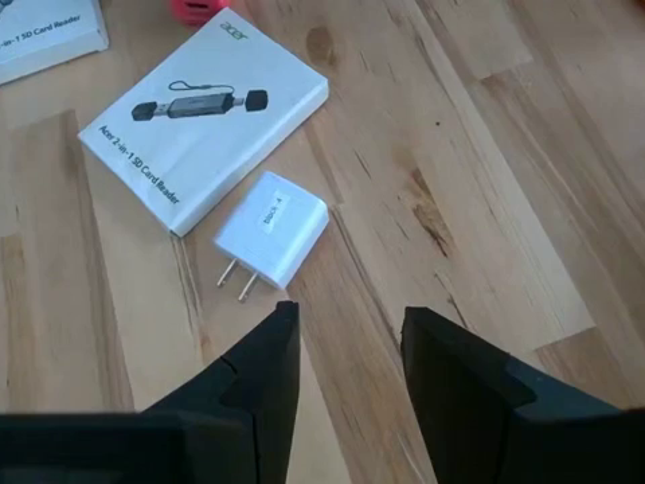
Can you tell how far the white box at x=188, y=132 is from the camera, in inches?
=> about 9.3 inches
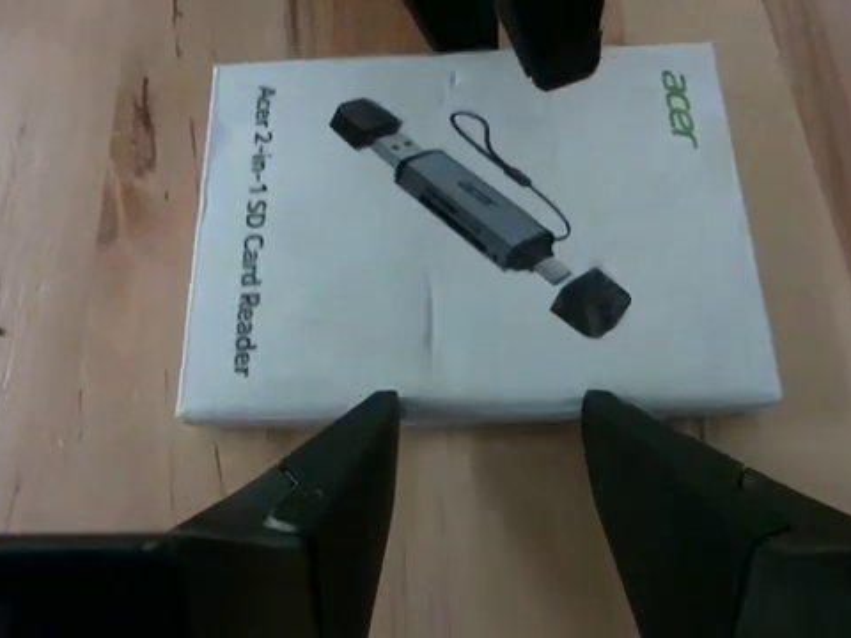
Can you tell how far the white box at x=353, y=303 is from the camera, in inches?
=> about 4.2 inches
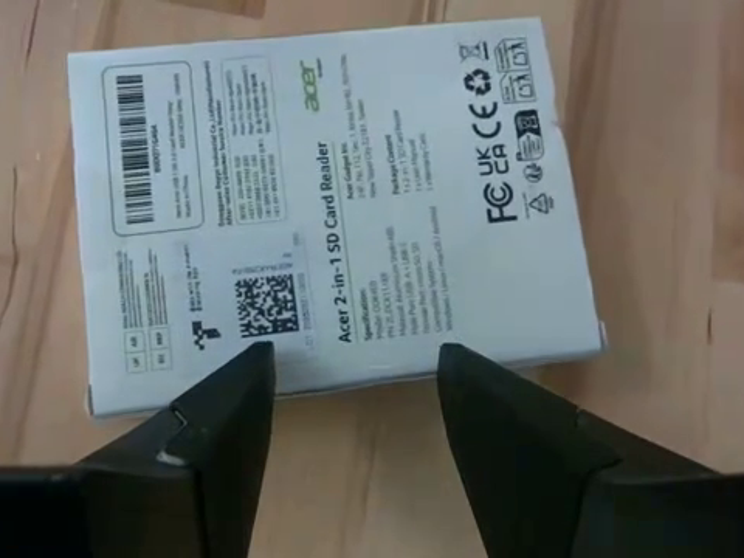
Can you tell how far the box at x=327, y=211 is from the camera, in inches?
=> about 4.2 inches
